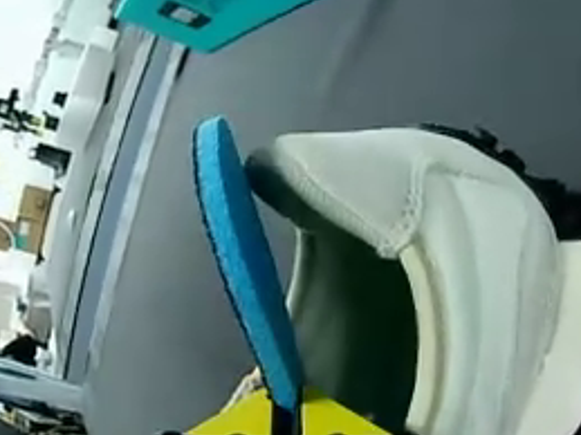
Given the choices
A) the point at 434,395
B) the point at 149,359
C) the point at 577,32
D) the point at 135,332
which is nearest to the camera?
the point at 434,395

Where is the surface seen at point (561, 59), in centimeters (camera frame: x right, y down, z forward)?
(11.8, -6.9, 17.3)

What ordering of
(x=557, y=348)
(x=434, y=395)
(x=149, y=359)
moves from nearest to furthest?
(x=434, y=395), (x=557, y=348), (x=149, y=359)

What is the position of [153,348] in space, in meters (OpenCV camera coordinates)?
(-0.156, 0.150, 0.508)

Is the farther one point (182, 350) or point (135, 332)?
point (135, 332)

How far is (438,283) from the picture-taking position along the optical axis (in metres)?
0.10

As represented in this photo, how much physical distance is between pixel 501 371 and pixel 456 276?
0.03 m

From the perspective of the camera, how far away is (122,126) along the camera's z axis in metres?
1.16

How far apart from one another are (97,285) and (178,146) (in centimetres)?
65.7

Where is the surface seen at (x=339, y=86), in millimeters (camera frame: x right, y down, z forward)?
(34, -91, 318)

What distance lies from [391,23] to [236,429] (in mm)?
269

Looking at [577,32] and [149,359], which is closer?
[577,32]

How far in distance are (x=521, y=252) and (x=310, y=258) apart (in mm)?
58

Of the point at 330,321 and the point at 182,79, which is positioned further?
the point at 182,79

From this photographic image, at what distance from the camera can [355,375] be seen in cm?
13.0

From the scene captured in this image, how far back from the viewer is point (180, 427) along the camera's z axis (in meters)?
0.40

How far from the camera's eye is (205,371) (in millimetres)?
384

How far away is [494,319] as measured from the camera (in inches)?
4.00

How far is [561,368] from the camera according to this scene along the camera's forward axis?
0.387ft

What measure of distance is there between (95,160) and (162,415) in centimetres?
115.6

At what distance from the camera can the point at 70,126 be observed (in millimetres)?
1761

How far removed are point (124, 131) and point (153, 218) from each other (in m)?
0.59

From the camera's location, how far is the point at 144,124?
1131 millimetres
